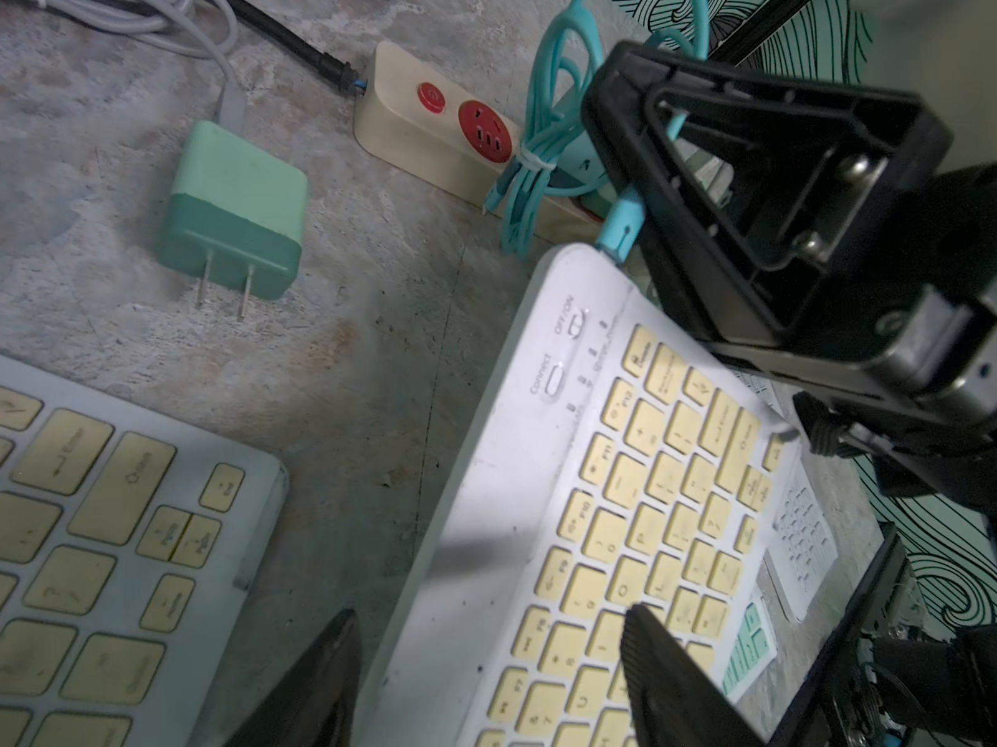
(1) Is the gripper pointing at the smooth cream power strip near (419,137) tightly enough, meaning within 0.04 m?
Solution: No.
(2) Is the gripper pointing at the teal connector near (618,223) tightly enough, meaning within 0.037 m?
Solution: No.
(3) How far does the hand have to reach forward to get level with the smooth cream power strip near (419,137) (meters)? Number only.
Solution: 0.186
(4) How far does the teal connector near (618,223) lie from the point of view of this shot (meters)? Number only.
Solution: 0.116
